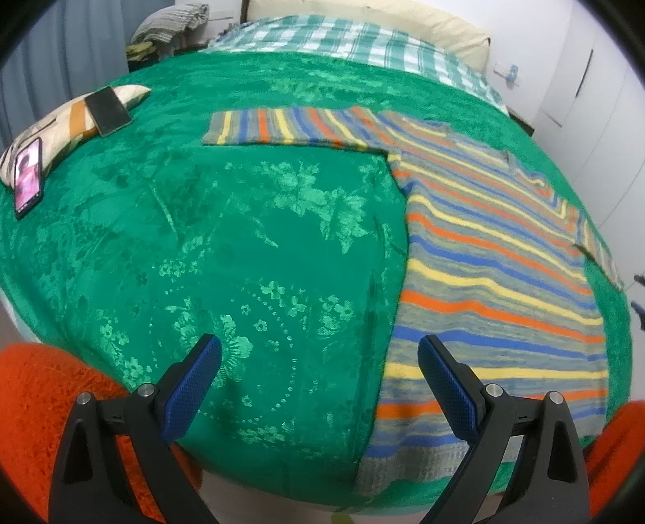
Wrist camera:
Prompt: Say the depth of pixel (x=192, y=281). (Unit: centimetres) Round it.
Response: 17 centimetres

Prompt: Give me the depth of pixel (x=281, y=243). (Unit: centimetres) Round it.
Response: 20 centimetres

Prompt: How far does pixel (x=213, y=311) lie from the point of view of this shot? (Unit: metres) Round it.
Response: 0.16 metres

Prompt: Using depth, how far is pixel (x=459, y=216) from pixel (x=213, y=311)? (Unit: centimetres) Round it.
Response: 26 centimetres

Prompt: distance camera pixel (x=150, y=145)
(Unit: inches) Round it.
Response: 11 inches

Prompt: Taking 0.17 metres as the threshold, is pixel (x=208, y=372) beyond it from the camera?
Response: no

